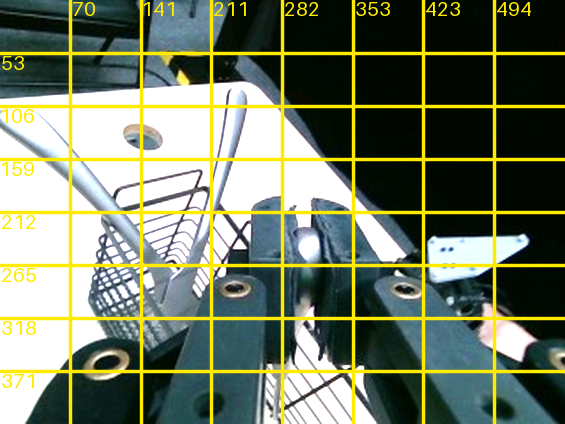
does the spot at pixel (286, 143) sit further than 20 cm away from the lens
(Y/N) Y
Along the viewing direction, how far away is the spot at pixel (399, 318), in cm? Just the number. 6.5
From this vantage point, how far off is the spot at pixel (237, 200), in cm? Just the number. 45.9
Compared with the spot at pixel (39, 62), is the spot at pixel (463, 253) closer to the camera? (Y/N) Y
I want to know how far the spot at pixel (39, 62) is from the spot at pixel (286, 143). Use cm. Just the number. 122.4
